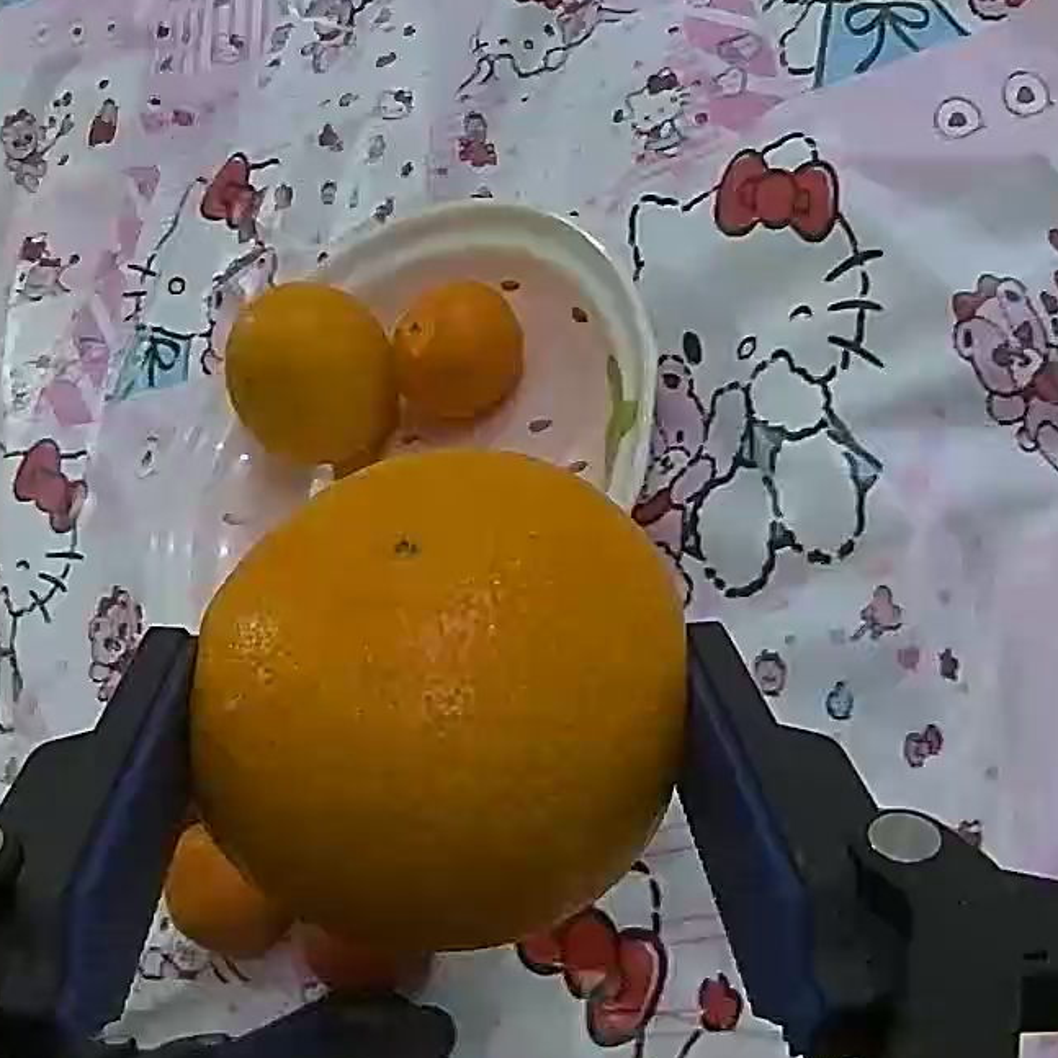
Query: Estimate the distance that separates the plate at pixel (x=578, y=404) and the partly hidden large orange at pixel (x=442, y=671). Give it in cm. Tell me briefly.
Result: 21.1 centimeters
Query: Planning a pinch grasp: is the partly hidden large orange at pixel (x=442, y=671) narrower than the 2 centimeters finger gap? Answer yes or no.
Result: no
Query: Which is the closer of the two, the partly hidden large orange at pixel (x=442, y=671) or the plate? Tell me briefly.
Result: Closer: the partly hidden large orange
